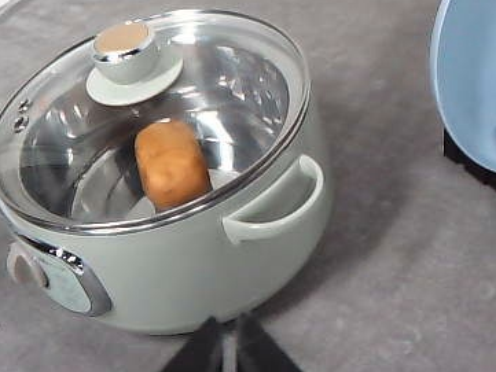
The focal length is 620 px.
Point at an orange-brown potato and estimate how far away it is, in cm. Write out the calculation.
Pixel: (171, 162)
Endpoints: (140, 171), (203, 155)
Span in pixels = √((203 − 140)² + (171 − 155)²) = 65 px
Real span ≈ 4.9 cm
Distance = focal length × real span ÷ span in pixels = 620 × 4.9 ÷ 65 = 46.7 cm
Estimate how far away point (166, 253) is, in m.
0.38
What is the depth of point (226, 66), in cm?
50.5
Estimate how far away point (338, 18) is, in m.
0.73
